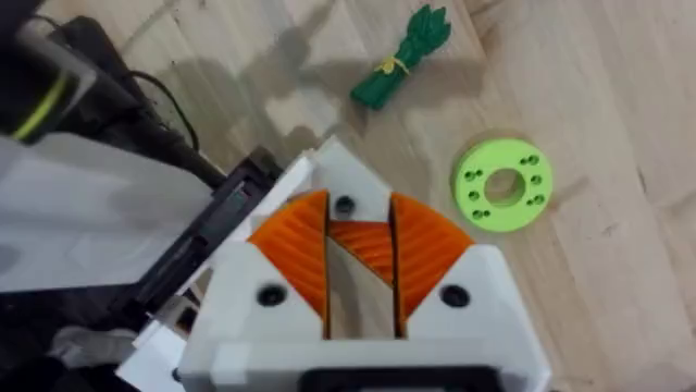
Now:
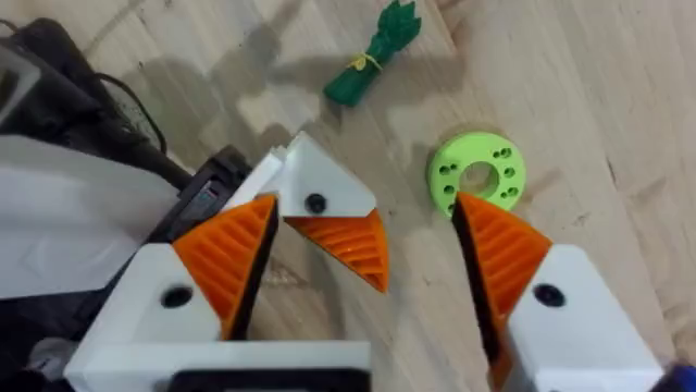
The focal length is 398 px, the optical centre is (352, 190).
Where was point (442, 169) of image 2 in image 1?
[467, 174]
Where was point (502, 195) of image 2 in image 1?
[528, 203]
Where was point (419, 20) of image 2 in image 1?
[449, 25]
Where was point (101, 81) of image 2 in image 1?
[135, 78]
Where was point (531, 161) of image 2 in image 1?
[558, 170]
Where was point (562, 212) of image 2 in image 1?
[589, 223]
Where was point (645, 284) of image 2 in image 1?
[674, 300]
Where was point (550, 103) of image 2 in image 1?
[580, 111]
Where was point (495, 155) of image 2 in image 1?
[522, 162]
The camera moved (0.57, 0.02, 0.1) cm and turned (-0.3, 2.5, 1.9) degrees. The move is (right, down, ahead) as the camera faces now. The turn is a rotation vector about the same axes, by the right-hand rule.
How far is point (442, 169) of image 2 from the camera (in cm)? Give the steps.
Match in image 1: (467, 174)
Lens distortion: small
Corrected for the turn = (467, 174) rotated by (0.3, -2.5, -1.9) degrees = (448, 169)
Parallax in x = 448 − 442 = 6 px, too small to triangulate
Depth ≈ 37.1 cm
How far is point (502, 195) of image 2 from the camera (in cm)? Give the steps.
Match in image 1: (528, 203)
Lens distortion: small
Corrected for the turn = (528, 203) rotated by (0.3, -2.5, -1.9) degrees = (508, 195)
Parallax in x = 508 − 502 = 6 px, too small to triangulate
Depth ≈ 37.5 cm
